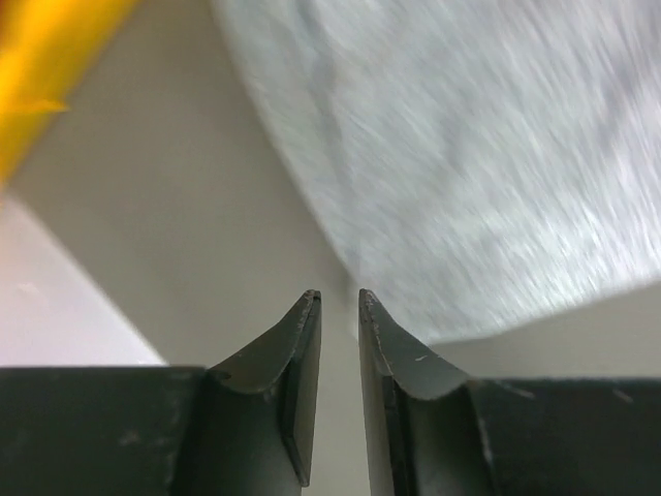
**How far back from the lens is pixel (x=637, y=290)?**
That's 19.9 centimeters.

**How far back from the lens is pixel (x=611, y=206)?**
That's 18.5 centimeters.

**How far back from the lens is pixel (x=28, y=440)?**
That's 3.1 centimeters.

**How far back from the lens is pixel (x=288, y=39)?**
That's 19.8 centimeters.

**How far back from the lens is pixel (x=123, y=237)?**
That's 29.6 centimeters.

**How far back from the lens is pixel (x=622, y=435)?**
That's 3.1 centimeters.

